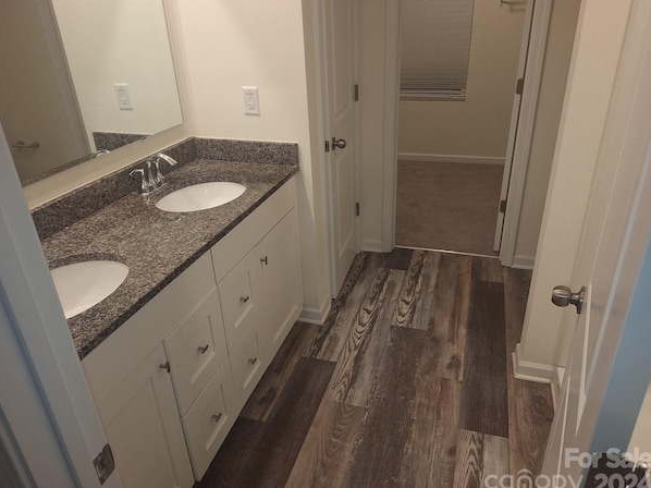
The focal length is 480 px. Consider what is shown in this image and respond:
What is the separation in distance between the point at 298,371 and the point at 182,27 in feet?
5.23

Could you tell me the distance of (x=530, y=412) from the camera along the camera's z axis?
1946 millimetres

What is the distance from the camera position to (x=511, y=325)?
2.49 m

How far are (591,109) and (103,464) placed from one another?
1.72 metres

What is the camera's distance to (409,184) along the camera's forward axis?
177 inches

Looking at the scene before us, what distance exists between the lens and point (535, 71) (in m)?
2.53

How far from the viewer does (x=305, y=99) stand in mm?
2048

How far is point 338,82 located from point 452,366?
4.82ft

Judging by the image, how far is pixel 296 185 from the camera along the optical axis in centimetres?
224

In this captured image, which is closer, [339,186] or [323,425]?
[323,425]

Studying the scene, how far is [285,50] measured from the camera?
1971 millimetres

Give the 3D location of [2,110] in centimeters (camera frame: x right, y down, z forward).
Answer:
(-95, -39, 142)

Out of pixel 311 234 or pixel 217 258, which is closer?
pixel 217 258

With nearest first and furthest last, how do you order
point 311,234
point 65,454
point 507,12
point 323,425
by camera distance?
point 65,454, point 323,425, point 311,234, point 507,12

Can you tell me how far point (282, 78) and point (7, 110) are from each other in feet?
3.31

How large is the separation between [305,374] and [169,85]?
1417mm

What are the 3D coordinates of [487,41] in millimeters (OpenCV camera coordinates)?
(1464, -1826, 4367)

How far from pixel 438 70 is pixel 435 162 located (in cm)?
92

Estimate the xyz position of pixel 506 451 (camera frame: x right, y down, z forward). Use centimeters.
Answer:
(68, 78, 178)

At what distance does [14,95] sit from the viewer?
57.5 inches

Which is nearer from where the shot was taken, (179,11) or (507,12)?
(179,11)

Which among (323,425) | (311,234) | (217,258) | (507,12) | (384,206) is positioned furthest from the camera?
(507,12)

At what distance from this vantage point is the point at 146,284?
50.9 inches
